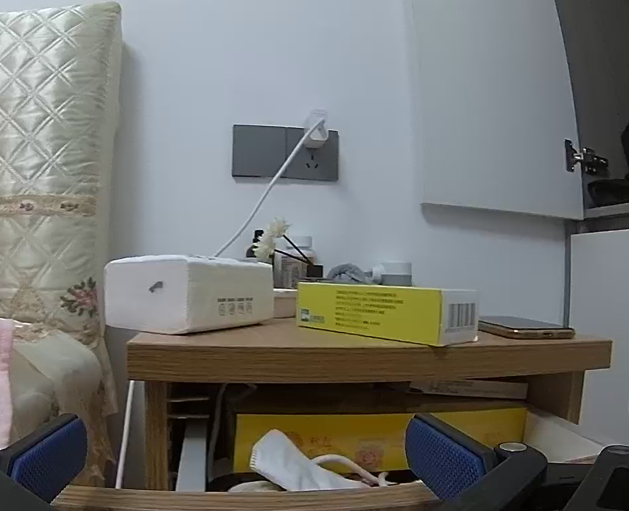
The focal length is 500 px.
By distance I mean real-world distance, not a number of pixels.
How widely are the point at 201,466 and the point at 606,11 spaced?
3.954ft

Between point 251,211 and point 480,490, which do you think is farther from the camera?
point 251,211

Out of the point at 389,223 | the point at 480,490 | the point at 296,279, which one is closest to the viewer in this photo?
the point at 480,490

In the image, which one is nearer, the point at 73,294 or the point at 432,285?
the point at 73,294

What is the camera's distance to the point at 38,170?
577mm

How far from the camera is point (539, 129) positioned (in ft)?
2.783

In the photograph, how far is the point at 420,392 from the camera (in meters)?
0.432

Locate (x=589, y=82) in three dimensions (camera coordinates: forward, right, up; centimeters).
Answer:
(87.8, 58.2, 36.6)

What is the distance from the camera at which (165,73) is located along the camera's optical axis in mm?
744

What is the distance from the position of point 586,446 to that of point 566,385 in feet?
0.262

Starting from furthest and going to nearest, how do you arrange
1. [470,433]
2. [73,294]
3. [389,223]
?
1. [389,223]
2. [73,294]
3. [470,433]

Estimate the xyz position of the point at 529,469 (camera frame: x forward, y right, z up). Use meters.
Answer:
(0.085, 0.044, -0.041)

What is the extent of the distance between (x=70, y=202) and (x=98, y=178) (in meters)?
0.054

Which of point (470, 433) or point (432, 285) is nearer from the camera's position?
point (470, 433)

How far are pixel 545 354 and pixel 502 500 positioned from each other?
1.070 feet

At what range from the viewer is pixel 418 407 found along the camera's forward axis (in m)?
0.391

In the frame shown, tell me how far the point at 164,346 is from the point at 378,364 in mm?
142

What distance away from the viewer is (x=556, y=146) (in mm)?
853

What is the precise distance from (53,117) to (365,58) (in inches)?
20.38

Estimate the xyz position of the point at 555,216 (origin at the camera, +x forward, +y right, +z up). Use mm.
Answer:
(849, 453, 80)

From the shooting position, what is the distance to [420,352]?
334 millimetres

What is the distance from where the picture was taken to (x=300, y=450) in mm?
347

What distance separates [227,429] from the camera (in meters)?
0.346
